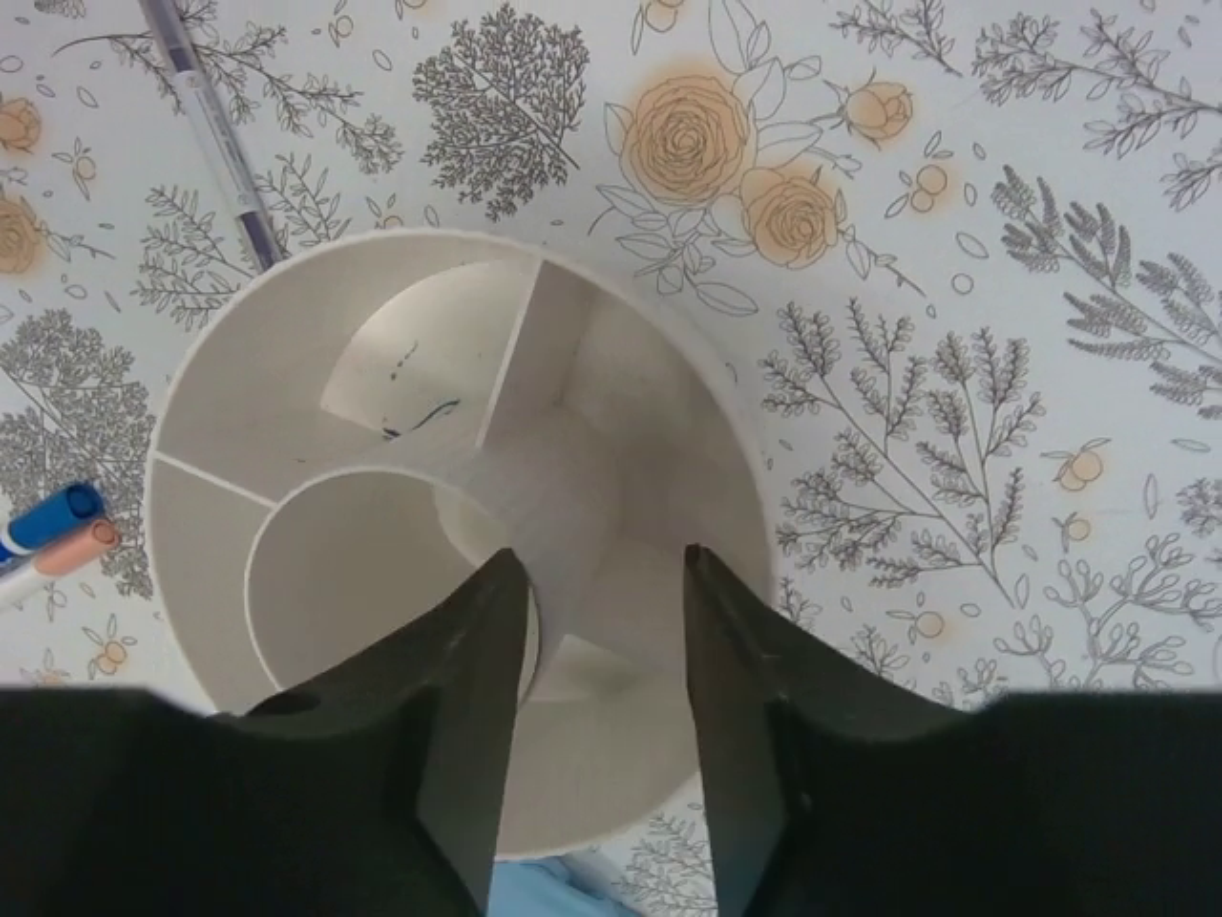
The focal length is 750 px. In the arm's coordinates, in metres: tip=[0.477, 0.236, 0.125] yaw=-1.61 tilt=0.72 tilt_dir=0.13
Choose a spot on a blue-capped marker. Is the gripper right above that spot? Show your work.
Blue-capped marker: pixel (65, 511)
Spot straight below the gripper: (647, 486)
Error right in the image: about -0.219 m
Error up in the image: about -0.018 m
Image right, in the arm's axes = (cos(yaw), sin(yaw)) = (cos(-1.61), sin(-1.61)) = (-0.039, -0.999)
Image up, in the arm's axes = (-sin(yaw), cos(yaw)) = (0.999, -0.039)
Move = error right * image right + error up * image up = -0.219 * (-0.039, -0.999) + (-0.018) * (0.999, -0.039) = (-0.009, 0.219) m
Goal = tip + move = (0.477, 0.236) + (-0.009, 0.219) = (0.468, 0.455) m
Distance to move = sqrt((-0.009)^2 + 0.219^2) = 0.219 m
Lined up (within 0.02 m)? 0.219 >= 0.02, so no
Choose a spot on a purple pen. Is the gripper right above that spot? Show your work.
Purple pen: pixel (197, 94)
Spot straight below the gripper: (647, 486)
Error right in the image: about -0.155 m
Error up in the image: about 0.127 m
Image right, in the arm's axes = (cos(yaw), sin(yaw)) = (cos(-1.61), sin(-1.61)) = (-0.039, -0.999)
Image up, in the arm's axes = (-sin(yaw), cos(yaw)) = (0.999, -0.039)
Move = error right * image right + error up * image up = -0.155 * (-0.039, -0.999) + 0.127 * (0.999, -0.039) = (0.133, 0.150) m
Goal = tip + move = (0.477, 0.236) + (0.133, 0.150) = (0.610, 0.386) m
Distance to move = sqrt(0.133^2 + 0.150^2) = 0.200 m
Lined up (within 0.02 m)? 0.200 >= 0.02, so no
